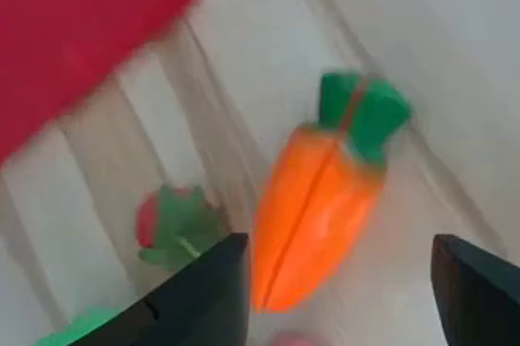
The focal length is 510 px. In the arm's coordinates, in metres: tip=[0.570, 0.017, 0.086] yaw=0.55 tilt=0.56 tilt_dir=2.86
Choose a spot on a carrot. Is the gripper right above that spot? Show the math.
Carrot: pixel (312, 214)
Where the gripper would land: (424, 231)
Gap right in the image: about -0.026 m
Gap up in the image: about 0.007 m
Image right, in the arm's axes = (cos(yaw), sin(yaw)) = (cos(0.55), sin(0.55)) = (0.853, 0.523)
Image up, in the arm's axes = (-sin(yaw), cos(yaw)) = (-0.523, 0.853)
Move = gap right * image right + gap up * image up = -0.026 * (0.853, 0.523) + 0.007 * (-0.523, 0.853) = (-0.026, -0.008) m
New position = tip + move = (0.570, 0.017) + (-0.026, -0.008) = (0.544, 0.009) m
Distance to move = sqrt((-0.026)^2 + (-0.008)^2) = 0.027 m
Lined up (within 0.02 m)? 0.027 >= 0.02, so no
